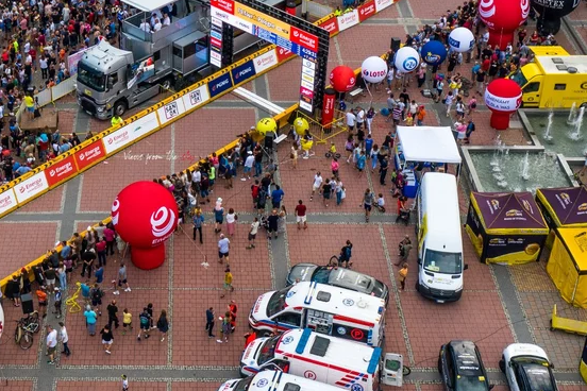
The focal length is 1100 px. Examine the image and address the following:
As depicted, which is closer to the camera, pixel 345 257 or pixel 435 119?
pixel 345 257

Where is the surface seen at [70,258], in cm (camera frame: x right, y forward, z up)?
(-753, 3699, -215)

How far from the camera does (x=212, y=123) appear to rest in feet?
149

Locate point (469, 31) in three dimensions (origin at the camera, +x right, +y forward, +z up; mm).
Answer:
(7794, 49902, 7326)

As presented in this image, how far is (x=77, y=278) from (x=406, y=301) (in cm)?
1102

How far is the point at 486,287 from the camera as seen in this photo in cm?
3789

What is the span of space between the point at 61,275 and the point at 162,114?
35.4 feet

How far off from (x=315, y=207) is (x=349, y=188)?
1959mm

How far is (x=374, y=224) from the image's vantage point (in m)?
40.6

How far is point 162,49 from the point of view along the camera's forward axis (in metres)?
47.1

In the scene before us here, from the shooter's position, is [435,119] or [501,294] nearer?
[501,294]

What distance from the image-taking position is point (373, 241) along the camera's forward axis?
3966cm

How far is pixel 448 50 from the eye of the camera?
166ft

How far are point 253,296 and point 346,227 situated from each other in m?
5.29

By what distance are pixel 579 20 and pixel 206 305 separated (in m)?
28.2

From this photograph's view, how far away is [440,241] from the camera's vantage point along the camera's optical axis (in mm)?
37051

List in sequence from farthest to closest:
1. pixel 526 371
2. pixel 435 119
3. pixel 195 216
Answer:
pixel 435 119 > pixel 195 216 > pixel 526 371

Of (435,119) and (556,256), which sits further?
(435,119)

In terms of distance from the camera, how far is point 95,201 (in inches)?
1589

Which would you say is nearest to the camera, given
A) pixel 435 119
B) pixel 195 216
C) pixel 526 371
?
pixel 526 371

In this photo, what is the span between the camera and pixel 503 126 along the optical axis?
46304 mm

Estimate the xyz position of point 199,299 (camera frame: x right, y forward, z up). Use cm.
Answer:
(-312, 3655, -343)

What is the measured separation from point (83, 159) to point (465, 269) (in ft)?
48.2
